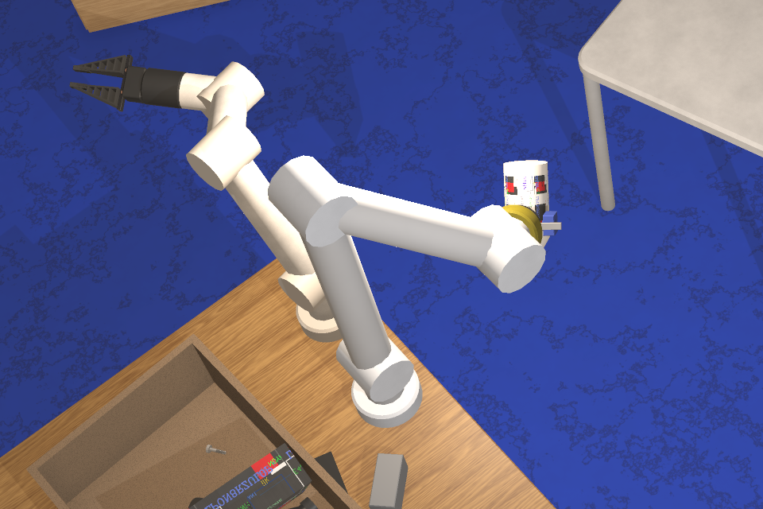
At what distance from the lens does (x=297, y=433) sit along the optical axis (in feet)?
7.69

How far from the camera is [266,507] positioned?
84.72 inches

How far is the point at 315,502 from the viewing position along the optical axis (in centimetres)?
227.6

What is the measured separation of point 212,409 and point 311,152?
121.9 centimetres

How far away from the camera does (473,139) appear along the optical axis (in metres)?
3.45

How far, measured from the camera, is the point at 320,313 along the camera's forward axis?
2384mm

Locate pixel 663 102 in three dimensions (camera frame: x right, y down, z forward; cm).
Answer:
(49.3, -26.6, 283.9)

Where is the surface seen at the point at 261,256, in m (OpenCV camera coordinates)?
(-0.252, 0.004, 3.394)

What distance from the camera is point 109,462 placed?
236.1cm

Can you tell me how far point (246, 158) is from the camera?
2197mm

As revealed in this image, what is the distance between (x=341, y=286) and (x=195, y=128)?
1.65 metres

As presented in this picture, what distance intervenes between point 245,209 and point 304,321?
0.791 feet

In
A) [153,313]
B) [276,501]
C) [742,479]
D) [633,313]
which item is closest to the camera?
[276,501]

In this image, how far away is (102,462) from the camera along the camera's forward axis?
235.0 cm

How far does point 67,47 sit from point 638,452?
1710mm

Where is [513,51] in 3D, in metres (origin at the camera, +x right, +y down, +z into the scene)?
(0.289, -0.446, 3.566)

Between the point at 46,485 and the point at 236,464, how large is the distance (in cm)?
27.1

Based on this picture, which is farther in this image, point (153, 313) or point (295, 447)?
point (153, 313)

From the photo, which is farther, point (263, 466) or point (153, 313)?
point (153, 313)

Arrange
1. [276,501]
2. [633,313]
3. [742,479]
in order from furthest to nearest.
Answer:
[633,313] → [742,479] → [276,501]

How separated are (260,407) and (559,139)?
1366 millimetres

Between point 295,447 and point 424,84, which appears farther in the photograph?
point 424,84

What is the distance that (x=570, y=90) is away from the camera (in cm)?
347.7
